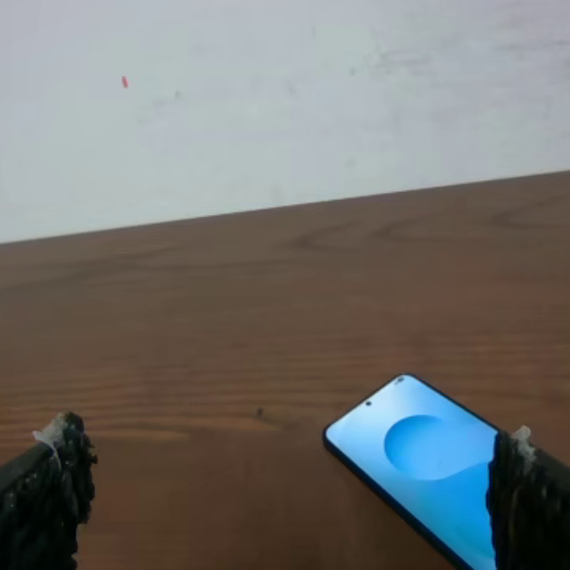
Tell me which way, left or right, the TCP should go for the phone near (414,444).
right
Quick one: depth of the phone near (414,444)? No need to be exact.
~28 cm
